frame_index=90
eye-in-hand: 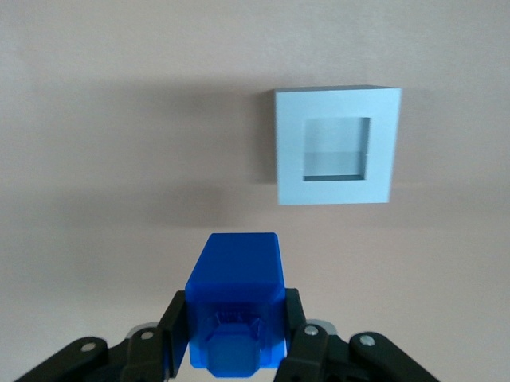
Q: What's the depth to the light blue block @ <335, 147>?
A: 24.3 centimeters
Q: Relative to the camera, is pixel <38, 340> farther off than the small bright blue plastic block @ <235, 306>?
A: yes
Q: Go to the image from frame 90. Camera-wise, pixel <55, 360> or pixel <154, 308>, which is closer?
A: pixel <55, 360>
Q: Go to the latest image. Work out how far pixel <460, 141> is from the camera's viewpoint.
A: 30.6 centimeters
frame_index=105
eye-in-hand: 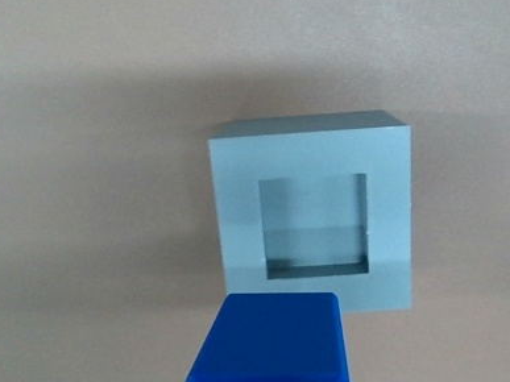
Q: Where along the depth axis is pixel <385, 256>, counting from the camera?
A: 23.5 centimeters
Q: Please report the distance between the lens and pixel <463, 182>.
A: 30.0 centimeters
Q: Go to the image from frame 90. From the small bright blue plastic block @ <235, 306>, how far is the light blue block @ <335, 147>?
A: 15.6 centimeters
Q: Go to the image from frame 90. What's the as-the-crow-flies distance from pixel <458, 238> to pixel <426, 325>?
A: 12.3 centimeters
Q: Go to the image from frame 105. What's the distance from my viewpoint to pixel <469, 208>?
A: 30.3 centimeters
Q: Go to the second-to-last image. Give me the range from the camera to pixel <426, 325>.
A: 38.1 centimeters
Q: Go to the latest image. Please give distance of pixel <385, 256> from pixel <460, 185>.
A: 9.8 centimeters
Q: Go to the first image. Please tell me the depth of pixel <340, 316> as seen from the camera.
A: 37.9 centimeters
